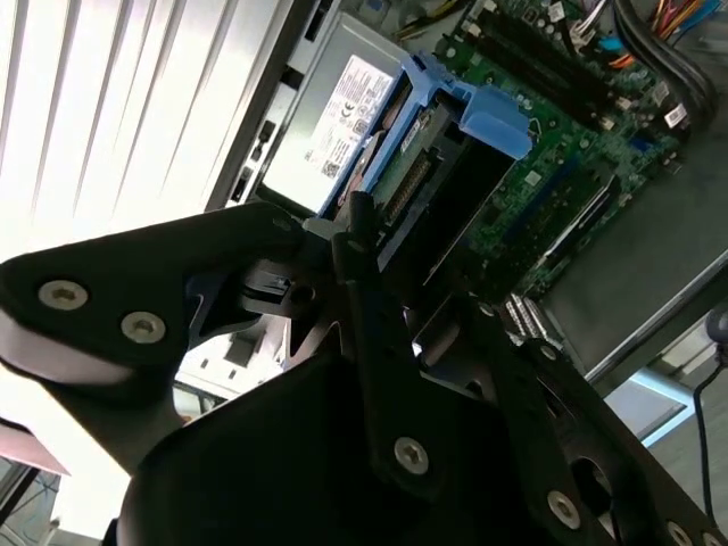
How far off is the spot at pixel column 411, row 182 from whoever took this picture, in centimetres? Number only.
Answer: 13.2
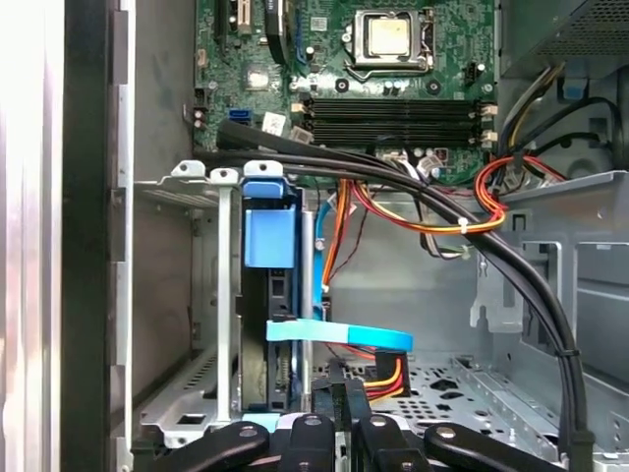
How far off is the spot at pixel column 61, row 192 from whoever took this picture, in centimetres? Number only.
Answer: 16.0
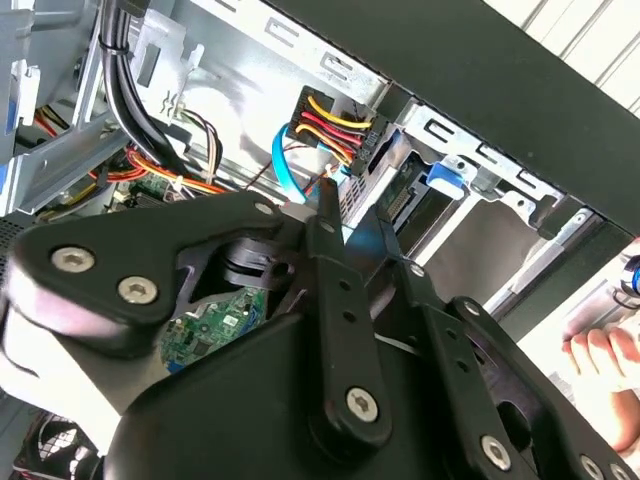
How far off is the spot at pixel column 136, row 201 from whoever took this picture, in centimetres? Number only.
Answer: 33.4
